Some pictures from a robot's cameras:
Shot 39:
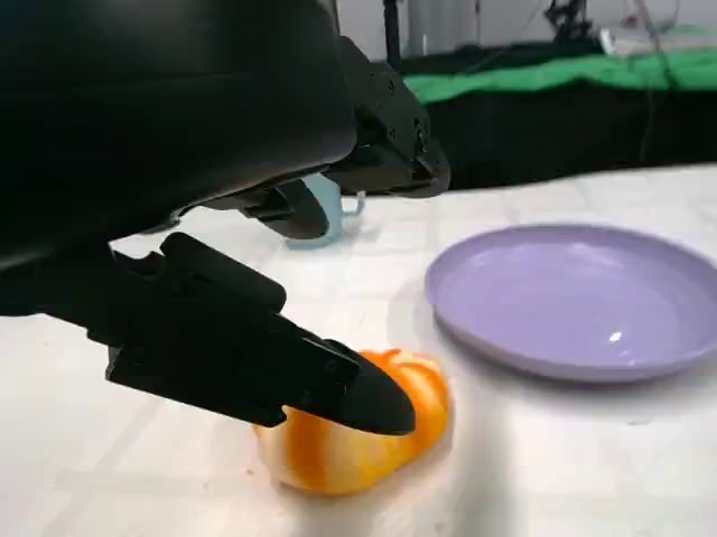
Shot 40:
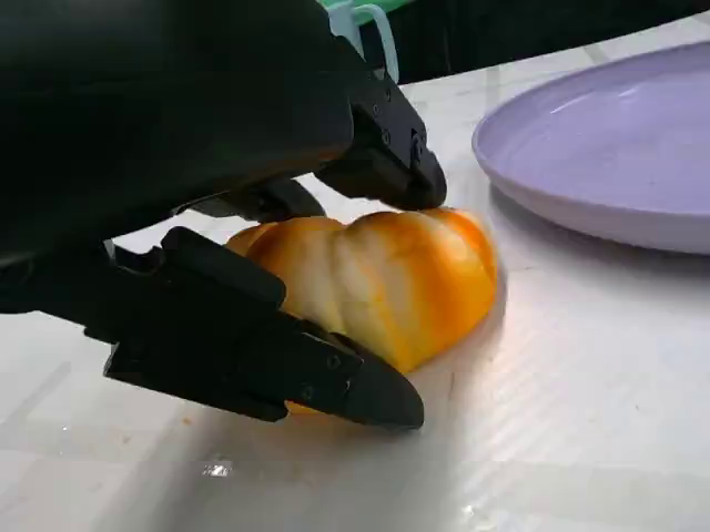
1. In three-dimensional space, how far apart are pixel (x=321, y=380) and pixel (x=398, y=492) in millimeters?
37
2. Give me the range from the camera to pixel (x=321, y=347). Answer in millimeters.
95
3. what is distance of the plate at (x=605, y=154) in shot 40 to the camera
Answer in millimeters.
216
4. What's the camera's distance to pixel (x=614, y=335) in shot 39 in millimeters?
287
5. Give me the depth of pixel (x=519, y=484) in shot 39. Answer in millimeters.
204
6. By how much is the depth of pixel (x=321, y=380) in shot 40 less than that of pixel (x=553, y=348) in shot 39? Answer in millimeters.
186
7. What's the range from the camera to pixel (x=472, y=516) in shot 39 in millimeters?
194
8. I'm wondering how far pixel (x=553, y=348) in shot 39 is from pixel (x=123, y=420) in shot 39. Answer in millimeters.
278
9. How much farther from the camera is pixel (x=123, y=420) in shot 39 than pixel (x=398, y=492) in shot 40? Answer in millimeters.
171
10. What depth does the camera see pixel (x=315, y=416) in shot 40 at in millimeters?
134
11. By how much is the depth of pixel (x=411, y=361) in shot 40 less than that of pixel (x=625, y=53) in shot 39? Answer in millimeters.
741
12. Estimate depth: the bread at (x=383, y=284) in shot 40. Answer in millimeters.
122
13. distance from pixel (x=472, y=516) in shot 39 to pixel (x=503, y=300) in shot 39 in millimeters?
179
